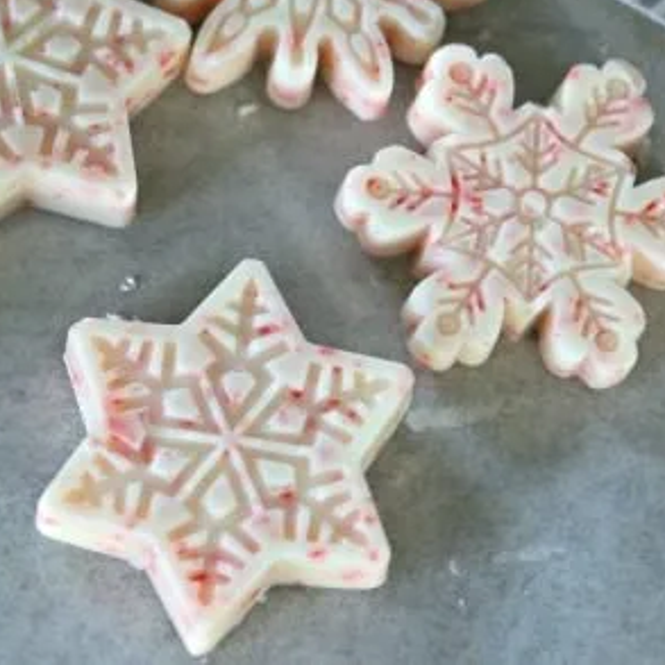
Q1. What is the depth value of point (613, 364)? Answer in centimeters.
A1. 45.0 centimeters

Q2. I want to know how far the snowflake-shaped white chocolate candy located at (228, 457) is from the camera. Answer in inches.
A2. 17.2 inches

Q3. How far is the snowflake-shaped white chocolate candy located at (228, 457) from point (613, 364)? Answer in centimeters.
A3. 5.3 centimeters

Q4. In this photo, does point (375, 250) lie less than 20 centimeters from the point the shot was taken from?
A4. no

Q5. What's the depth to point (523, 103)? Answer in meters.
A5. 0.474 meters

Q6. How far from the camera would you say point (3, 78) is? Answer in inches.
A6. 18.1 inches

